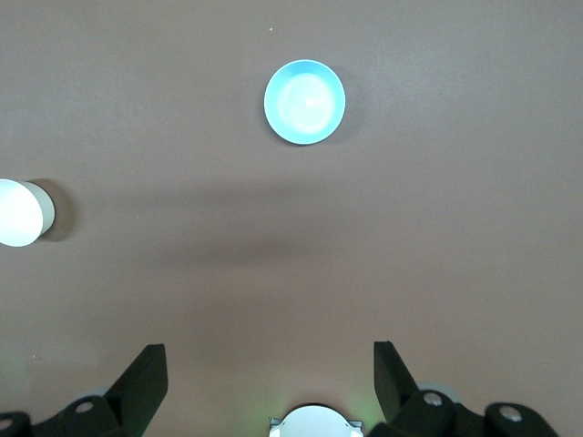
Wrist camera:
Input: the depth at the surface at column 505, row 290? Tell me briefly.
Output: Roughly 600 millimetres.
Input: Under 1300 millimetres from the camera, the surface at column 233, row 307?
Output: Yes.
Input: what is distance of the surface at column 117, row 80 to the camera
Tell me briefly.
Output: Maybe 575 millimetres.
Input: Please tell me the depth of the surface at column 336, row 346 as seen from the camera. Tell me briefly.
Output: Roughly 655 millimetres.
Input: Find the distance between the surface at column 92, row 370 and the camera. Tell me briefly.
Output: Depth: 720 millimetres.
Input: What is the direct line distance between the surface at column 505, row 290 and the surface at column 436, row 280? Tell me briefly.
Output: Looks like 117 millimetres.
